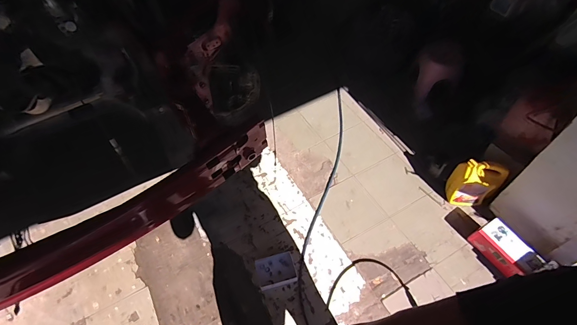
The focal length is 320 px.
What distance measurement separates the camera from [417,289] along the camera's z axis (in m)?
1.438

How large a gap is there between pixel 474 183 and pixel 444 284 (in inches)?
19.09

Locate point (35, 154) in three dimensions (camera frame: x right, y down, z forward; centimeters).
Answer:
(-109.2, -3.5, 130.9)

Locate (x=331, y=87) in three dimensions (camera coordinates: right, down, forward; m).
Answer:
(0.288, -0.513, 2.184)

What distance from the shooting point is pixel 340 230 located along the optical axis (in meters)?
1.620

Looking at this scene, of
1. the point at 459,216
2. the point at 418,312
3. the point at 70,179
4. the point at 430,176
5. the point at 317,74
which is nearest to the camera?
the point at 418,312

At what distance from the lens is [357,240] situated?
5.231 feet

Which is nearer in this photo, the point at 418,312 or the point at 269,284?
the point at 418,312

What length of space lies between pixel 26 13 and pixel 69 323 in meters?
1.278

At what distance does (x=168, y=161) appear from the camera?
172.6cm

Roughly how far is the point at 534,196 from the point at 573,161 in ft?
0.705

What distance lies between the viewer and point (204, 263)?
5.021 ft

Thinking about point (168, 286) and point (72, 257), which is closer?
point (72, 257)

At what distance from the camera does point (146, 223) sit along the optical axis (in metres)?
1.398

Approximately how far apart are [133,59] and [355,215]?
50.39 inches

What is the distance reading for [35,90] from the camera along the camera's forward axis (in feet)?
4.200

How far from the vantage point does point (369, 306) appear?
1408 millimetres

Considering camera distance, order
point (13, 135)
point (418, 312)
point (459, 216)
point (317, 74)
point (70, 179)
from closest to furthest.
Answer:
point (418, 312), point (13, 135), point (70, 179), point (459, 216), point (317, 74)

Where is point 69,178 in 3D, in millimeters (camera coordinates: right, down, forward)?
(-1018, 73, 1419)

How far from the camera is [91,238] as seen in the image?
4.259 feet

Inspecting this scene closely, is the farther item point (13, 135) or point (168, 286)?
point (168, 286)

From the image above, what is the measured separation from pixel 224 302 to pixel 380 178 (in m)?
1.037

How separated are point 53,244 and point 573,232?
6.841 feet
